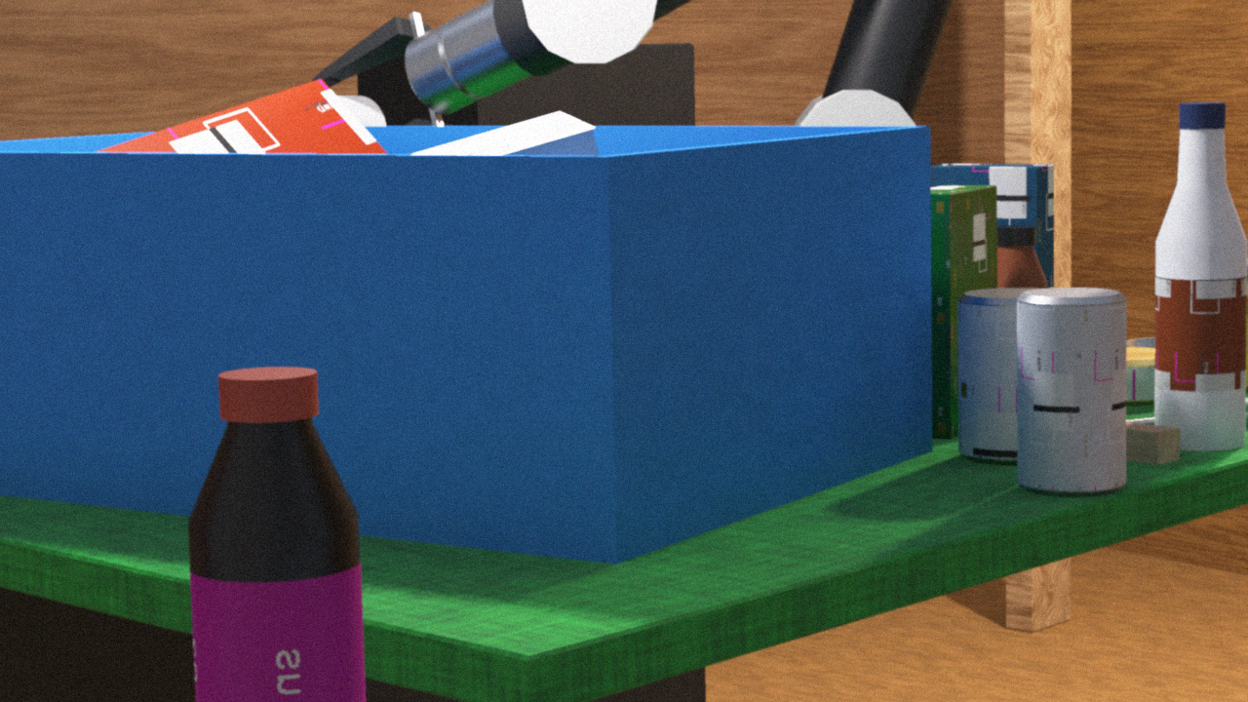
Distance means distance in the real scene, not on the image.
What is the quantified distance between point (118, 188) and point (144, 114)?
2.960 meters

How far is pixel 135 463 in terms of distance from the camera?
1506 millimetres

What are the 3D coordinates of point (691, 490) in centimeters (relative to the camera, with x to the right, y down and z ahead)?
(3.8, 7.9, 138.7)

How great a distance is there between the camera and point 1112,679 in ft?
15.162

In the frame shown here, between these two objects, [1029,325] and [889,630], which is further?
[889,630]

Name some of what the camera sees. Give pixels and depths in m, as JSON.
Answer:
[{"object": "bottle", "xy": [1201, 293], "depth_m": 1.624}]

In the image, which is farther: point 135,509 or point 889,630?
point 889,630

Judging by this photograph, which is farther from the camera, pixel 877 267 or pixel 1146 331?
pixel 1146 331

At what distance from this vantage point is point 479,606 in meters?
1.229

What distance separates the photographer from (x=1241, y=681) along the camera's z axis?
180.60 inches

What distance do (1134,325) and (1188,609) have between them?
789 mm

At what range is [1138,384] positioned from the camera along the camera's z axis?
1833mm

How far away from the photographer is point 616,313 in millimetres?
1311

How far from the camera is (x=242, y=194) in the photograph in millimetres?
1434

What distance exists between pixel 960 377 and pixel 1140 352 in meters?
0.314

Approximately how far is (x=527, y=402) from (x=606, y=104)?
2.261m

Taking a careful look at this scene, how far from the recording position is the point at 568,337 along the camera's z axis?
132.3cm

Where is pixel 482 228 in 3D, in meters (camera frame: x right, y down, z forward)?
(-0.078, -0.067, 1.345)
